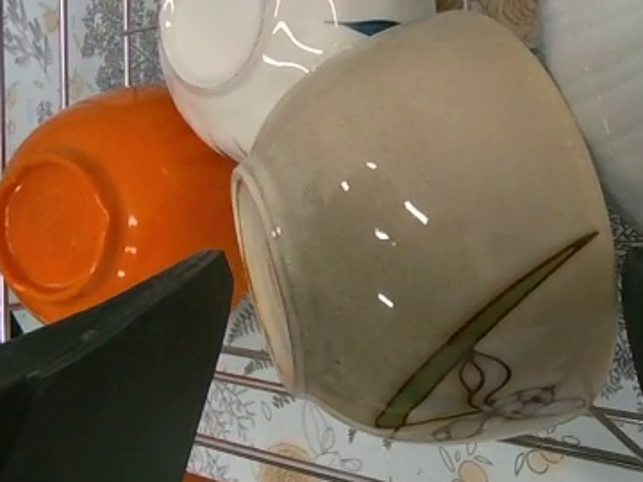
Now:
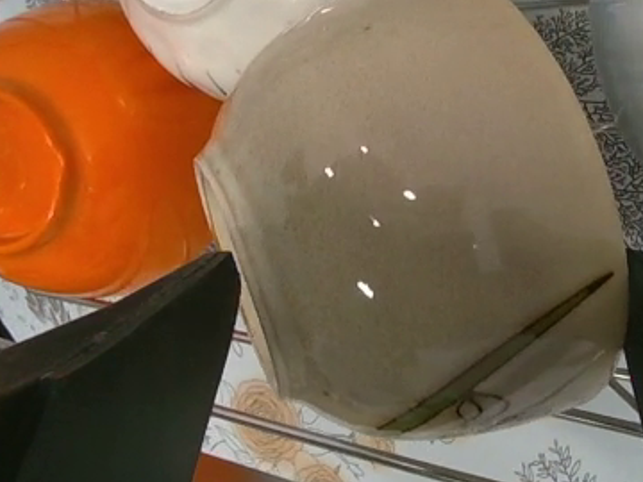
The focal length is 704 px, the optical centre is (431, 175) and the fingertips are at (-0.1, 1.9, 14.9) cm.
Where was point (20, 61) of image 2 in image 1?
[82, 134]
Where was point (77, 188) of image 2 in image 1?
[119, 243]
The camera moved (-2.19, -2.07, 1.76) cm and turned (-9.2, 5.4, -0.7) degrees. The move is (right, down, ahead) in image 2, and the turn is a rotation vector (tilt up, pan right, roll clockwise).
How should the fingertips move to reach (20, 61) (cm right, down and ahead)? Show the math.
Match in image 1: (82, 134)
Lens distortion: small
Without the rotation = (82, 134) rotated by (9.2, -5.4, 0.7) degrees = (-14, 8)
Disparity in y = 8 - 61 = -53 px
Pixels from centre = 8 - 175 = -167 px
Depth = (focal length · move down - pixels from centre · move ahead) / disparity = (704 · (-2.07) - (-167) · 1.76) / (-53) = (-1457.28 - (-293.92)) / (-53) = -1163.36 / (-53) = 22.0 cm
Right of the camera = (x - centre x) · depth / focal length = (20 - 431) · 22.0 / 704 = -12.8 cm
Down from the camera = (y - centre y) · depth / focal length = (61 - 175) · 22.0 / 704 = -3.6 cm
From the fingertips = (right, down, depth) - fingertips = (-12.8, -3.6, 22.0) - (-0.1, 1.9, 14.9) = (-12.7, -5.5, 7.1) cm
Would closing now pinch that exact spot? no
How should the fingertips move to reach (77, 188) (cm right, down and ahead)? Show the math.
Match in image 1: (119, 243)
Lens distortion: small
Without the rotation = (119, 243) rotated by (9.2, -5.4, 0.7) degrees = (36, 126)
Disparity in y = 126 - 188 = -62 px
Pixels from centre = 126 - 175 = -49 px
Depth = (focal length · move down - pixels from centre · move ahead) / disparity = (704 · (-2.07) - (-49) · 1.76) / (-62) = (-1457.28 - (-86.24)) / (-62) = -1371.04 / (-62) = 22.1 cm
Right of the camera = (x - centre x) · depth / focal length = (77 - 431) · 22.1 / 704 = -11.1 cm
Down from the camera = (y - centre y) · depth / focal length = (188 - 175) · 22.1 / 704 = 0.4 cm
From the fingertips = (right, down, depth) - fingertips = (-11.1, 0.4, 22.1) - (-0.1, 1.9, 14.9) = (-11.0, -1.5, 7.2) cm
Would closing now pinch that exact spot? no
